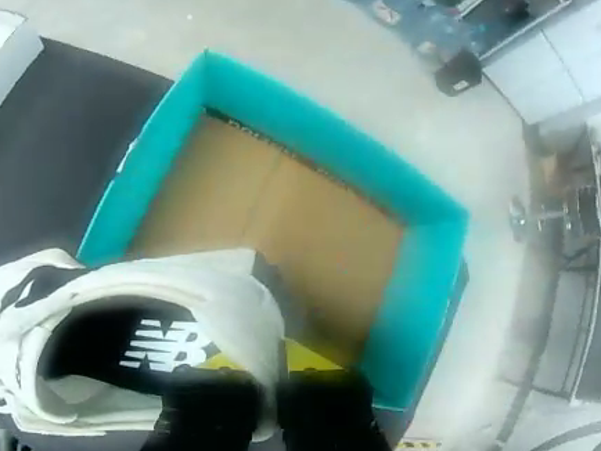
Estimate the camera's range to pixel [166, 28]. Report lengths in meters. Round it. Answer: Estimated at 1.15 meters.
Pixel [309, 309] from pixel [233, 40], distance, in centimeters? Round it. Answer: Roughly 141 centimeters.
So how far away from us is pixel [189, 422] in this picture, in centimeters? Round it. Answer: Close to 6 centimeters.
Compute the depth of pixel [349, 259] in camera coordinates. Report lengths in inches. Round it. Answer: The camera is 18 inches from pixel [349, 259].
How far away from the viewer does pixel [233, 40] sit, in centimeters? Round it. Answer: Its depth is about 126 centimeters.
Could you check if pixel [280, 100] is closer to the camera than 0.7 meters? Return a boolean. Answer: True
